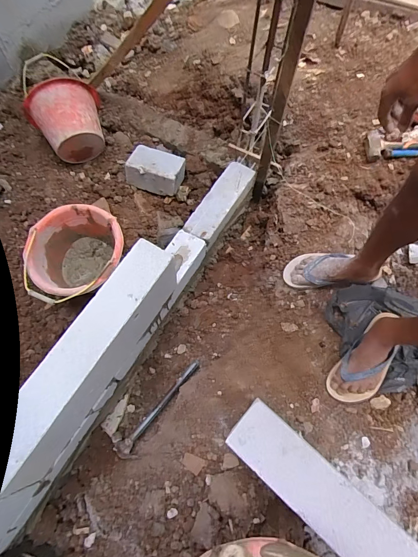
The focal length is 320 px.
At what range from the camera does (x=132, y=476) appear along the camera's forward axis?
33.17 inches

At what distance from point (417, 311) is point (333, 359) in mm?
263

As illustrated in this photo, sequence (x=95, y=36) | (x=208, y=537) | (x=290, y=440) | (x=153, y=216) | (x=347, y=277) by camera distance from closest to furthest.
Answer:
(x=290, y=440), (x=208, y=537), (x=347, y=277), (x=153, y=216), (x=95, y=36)

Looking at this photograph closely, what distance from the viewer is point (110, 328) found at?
0.709 meters

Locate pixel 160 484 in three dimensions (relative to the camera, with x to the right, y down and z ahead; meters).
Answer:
(-0.119, 0.508, 0.788)

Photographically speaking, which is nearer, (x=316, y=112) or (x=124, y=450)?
(x=124, y=450)

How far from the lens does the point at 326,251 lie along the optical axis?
0.980 metres

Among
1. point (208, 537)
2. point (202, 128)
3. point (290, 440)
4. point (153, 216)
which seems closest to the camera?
point (290, 440)

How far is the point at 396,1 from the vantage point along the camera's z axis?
1.484 m

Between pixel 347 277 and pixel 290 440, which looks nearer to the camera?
pixel 290 440

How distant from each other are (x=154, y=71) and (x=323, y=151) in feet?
3.056

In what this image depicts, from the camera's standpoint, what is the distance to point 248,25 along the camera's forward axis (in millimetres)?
1457

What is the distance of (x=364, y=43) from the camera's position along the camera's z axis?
4.668 ft

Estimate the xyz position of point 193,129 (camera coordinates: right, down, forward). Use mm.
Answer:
(-68, -648, 1390)

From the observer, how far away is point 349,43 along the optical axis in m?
1.431

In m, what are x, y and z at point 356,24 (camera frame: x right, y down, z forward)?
(0.681, -1.177, 1.478)

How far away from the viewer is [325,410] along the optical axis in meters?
0.794

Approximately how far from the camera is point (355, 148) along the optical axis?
1.114 metres

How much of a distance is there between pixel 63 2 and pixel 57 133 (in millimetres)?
796

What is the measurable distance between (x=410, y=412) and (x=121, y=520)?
76.8 centimetres

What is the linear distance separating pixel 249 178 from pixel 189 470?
2.963 feet

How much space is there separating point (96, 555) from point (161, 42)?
1966 millimetres

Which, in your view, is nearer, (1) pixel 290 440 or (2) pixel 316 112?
(1) pixel 290 440
